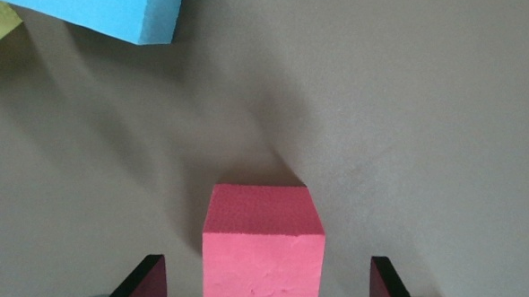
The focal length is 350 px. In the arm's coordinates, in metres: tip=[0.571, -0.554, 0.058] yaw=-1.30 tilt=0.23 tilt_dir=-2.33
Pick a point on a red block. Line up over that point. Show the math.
Red block: at (262, 270)
Spot straight below the gripper: (267, 276)
Gap right in the picture ≈ -0.002 m
Gap up in the picture ≈ 0.008 m
Picture right, in the arm's axes = (cos(yaw), sin(yaw)) = (cos(-1.30), sin(-1.30)) = (0.267, -0.964)
Picture up, in the arm's axes = (-sin(yaw), cos(yaw)) = (0.964, 0.267)
Move = gap right × picture right + gap up × picture up = -0.002 × (0.267, -0.964) + 0.008 × (0.964, 0.267) = (0.007, 0.004) m
New position = tip + move = (0.571, -0.554) + (0.007, 0.004) = (0.578, -0.550) m
Distance to move = √(0.007² + 0.004²) = 0.008 m
Lined up before the move (within 0.02 m)? 0.008 < 0.02, so yes
